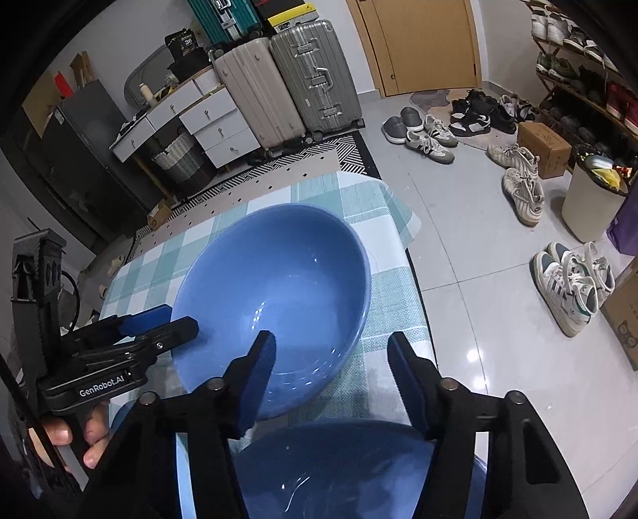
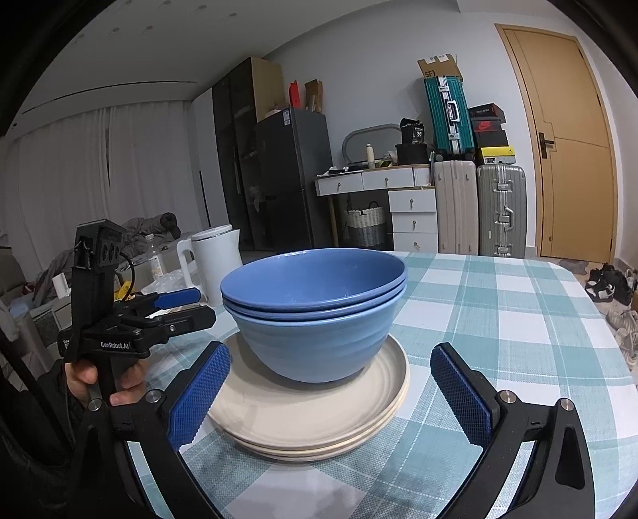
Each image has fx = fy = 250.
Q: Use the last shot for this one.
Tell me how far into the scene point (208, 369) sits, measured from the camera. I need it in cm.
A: Around 8.6 cm.
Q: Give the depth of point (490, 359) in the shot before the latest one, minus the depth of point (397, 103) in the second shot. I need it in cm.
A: -116.6 cm.
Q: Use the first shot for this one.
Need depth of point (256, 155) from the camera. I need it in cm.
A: Around 135.8 cm.
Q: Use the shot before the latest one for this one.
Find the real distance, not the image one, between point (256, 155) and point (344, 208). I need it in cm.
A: Around 135.1 cm.
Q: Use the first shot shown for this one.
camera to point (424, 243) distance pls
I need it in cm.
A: Around 73.4 cm.
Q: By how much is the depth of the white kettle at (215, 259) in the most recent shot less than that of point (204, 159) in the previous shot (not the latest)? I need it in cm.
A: 77.7 cm.
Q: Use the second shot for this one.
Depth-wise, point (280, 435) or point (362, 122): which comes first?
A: Point (280, 435).
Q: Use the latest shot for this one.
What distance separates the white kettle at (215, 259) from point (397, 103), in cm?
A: Around 199.2 cm.
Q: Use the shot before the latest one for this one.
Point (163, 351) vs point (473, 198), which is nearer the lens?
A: Point (163, 351).
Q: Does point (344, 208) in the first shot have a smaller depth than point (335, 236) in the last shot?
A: Yes.
